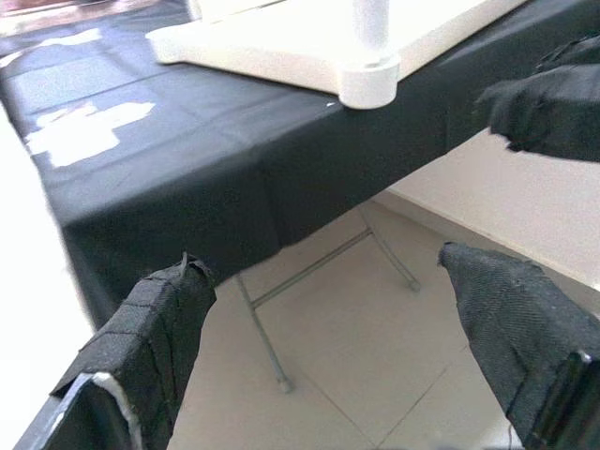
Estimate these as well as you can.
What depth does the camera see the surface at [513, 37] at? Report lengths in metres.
0.443
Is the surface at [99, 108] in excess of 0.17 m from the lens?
Yes
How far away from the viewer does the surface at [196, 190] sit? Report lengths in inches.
11.3
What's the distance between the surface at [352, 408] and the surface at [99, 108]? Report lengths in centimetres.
73.9
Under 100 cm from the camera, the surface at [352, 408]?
Yes
